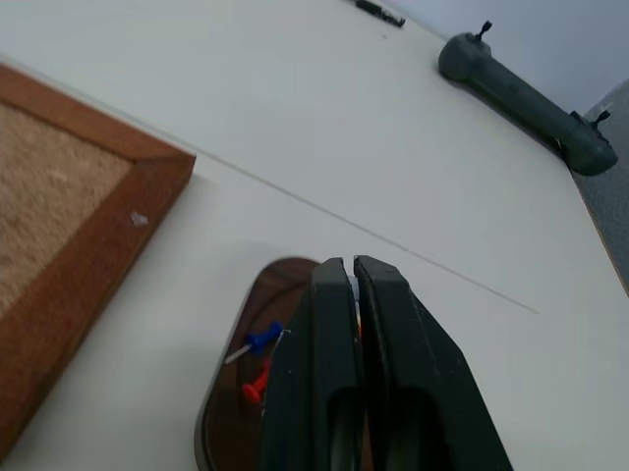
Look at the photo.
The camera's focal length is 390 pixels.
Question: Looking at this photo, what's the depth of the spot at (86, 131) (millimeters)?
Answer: 167

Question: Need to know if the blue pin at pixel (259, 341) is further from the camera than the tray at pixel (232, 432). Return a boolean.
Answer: true

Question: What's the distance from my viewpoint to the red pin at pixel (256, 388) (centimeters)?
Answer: 13.4

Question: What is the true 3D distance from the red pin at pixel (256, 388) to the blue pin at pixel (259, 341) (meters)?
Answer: 0.017

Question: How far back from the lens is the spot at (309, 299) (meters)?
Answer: 0.074

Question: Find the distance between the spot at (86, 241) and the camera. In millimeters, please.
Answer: 138

